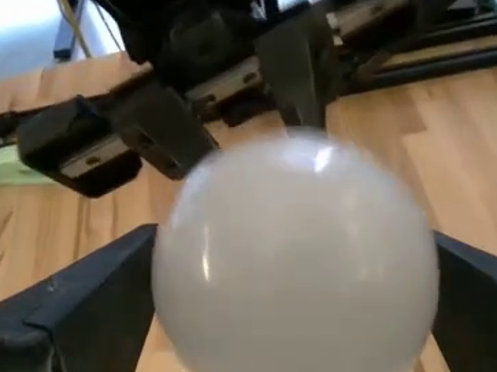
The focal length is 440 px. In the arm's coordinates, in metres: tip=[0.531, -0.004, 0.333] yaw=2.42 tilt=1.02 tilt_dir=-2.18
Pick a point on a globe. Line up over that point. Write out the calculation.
Globe: pixel (297, 267)
Where the gripper would land: (274, 246)
Offset right in the image ≈ 0.007 m
Offset up in the image ≈ -0.018 m
Image right, in the arm's axes = (cos(yaw), sin(yaw)) = (cos(2.42), sin(2.42)) = (-0.751, 0.661)
Image up, in the arm's axes = (-sin(yaw), cos(yaw)) = (-0.661, -0.751)
Move = offset right · image right + offset up · image up = 0.007 · (-0.751, 0.661) + (-0.018) · (-0.661, -0.751) = (0.007, 0.018) m
New position = tip + move = (0.531, -0.004) + (0.007, 0.018) = (0.538, 0.014) m
Distance to move = √(0.007² + 0.018²) = 0.019 m
Lined up to begin with (within 0.02 m)? 0.019 < 0.02, so yes
